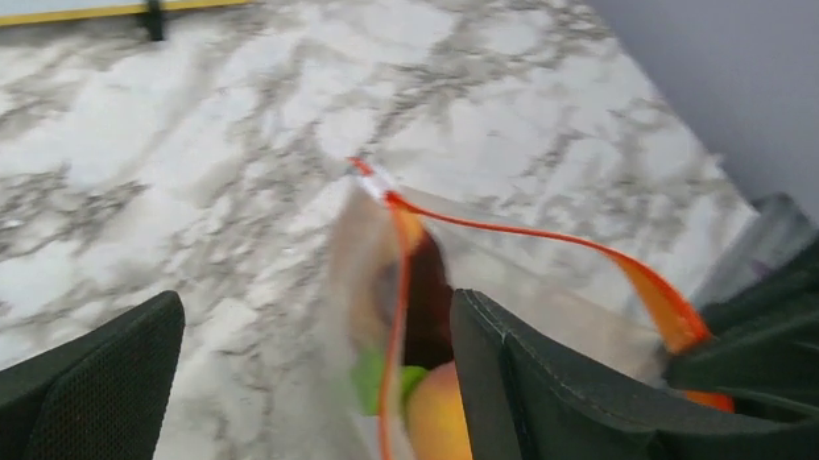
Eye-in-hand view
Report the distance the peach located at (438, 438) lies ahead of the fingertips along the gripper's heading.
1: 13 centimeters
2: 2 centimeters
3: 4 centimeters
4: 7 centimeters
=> 2
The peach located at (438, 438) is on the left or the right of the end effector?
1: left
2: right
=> 2
